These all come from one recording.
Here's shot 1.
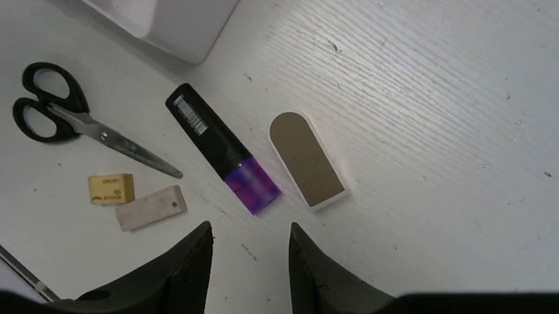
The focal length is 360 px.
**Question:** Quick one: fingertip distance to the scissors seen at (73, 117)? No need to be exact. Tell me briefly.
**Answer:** 218 millimeters, roughly.

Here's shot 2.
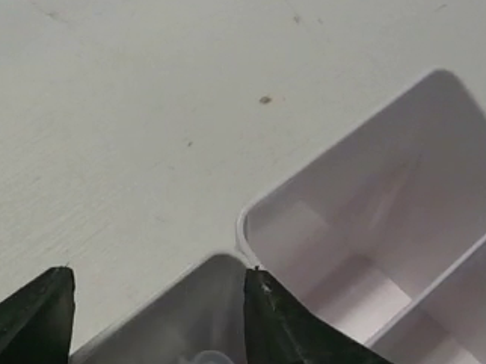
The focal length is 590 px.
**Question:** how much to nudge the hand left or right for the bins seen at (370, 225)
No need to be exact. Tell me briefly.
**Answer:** Best guess: 93 millimeters to the right.

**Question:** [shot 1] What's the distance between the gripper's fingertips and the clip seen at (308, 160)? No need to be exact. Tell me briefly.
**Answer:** I estimate 80 millimeters.

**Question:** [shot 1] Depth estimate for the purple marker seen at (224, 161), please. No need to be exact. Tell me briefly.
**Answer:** Close to 248 millimeters.

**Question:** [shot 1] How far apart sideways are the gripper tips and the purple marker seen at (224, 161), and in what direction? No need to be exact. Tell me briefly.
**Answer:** About 23 millimeters to the left.

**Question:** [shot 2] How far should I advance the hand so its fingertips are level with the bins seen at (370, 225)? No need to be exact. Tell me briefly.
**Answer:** Something like 87 millimeters.

